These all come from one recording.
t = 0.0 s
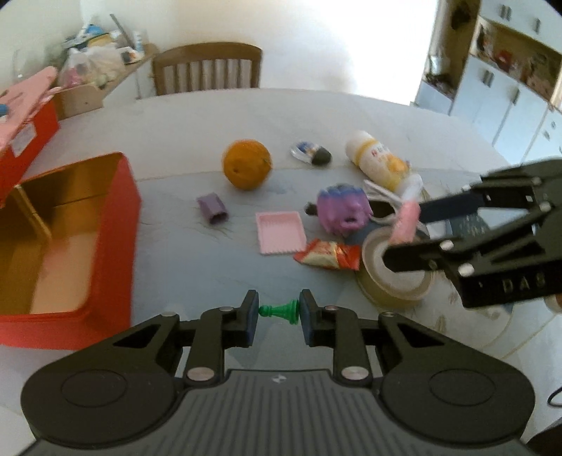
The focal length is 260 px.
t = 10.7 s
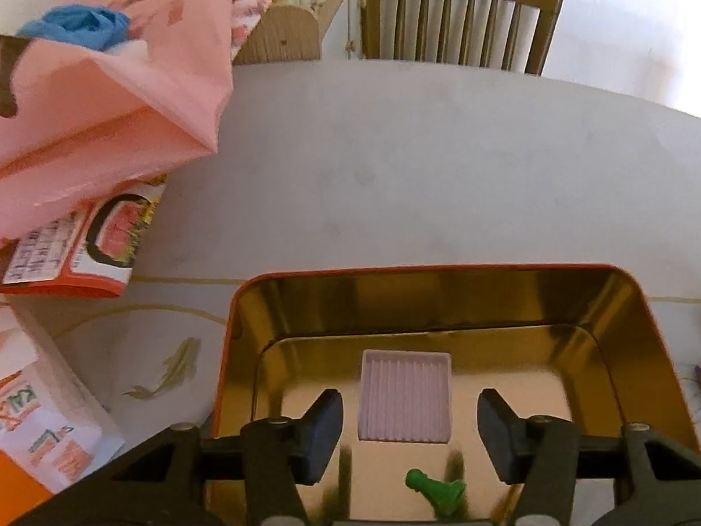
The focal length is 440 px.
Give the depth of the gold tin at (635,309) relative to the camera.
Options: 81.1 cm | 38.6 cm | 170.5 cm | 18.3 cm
18.3 cm

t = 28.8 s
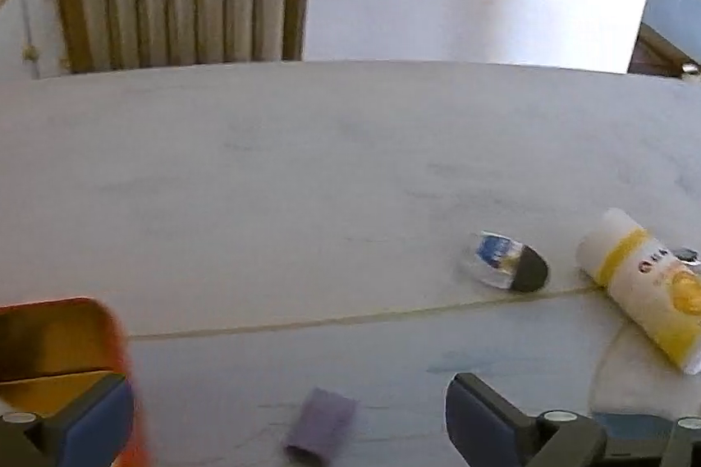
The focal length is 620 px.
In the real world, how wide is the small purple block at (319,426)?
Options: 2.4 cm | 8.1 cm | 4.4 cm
2.4 cm

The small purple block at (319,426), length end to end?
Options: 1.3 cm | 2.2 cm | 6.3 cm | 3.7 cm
3.7 cm

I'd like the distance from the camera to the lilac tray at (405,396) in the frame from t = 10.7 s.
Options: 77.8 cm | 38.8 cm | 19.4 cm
19.4 cm

